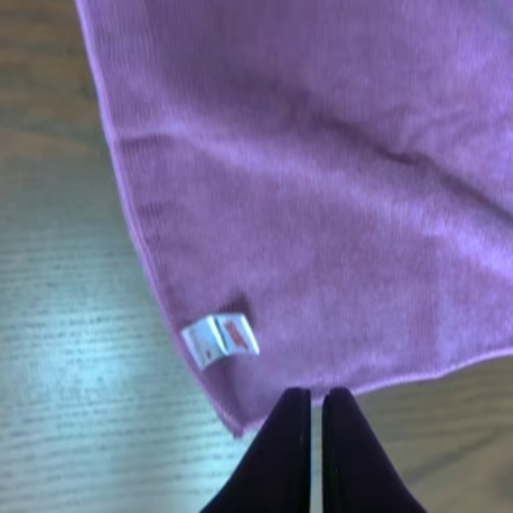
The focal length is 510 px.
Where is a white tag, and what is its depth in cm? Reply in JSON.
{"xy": [218, 336], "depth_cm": 23.9}
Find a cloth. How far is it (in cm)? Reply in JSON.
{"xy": [394, 117], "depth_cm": 23.9}
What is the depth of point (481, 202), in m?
0.262
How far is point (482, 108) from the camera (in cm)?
24.9
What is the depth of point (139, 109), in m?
0.209
